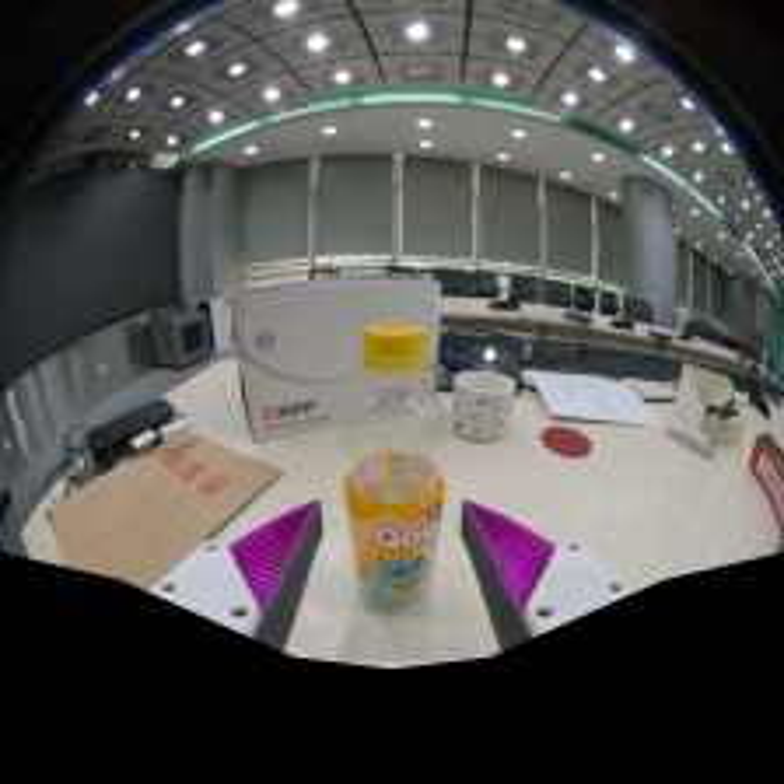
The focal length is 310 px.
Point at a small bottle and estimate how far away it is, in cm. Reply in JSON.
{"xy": [393, 484], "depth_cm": 15.0}
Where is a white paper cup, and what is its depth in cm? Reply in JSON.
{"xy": [484, 400], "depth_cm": 40.9}
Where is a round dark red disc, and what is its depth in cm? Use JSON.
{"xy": [568, 442], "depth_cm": 42.1}
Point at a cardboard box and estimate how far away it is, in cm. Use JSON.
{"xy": [299, 344], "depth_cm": 39.8}
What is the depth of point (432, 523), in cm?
16.5
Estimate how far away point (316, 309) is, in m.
0.392
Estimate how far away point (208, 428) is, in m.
0.460
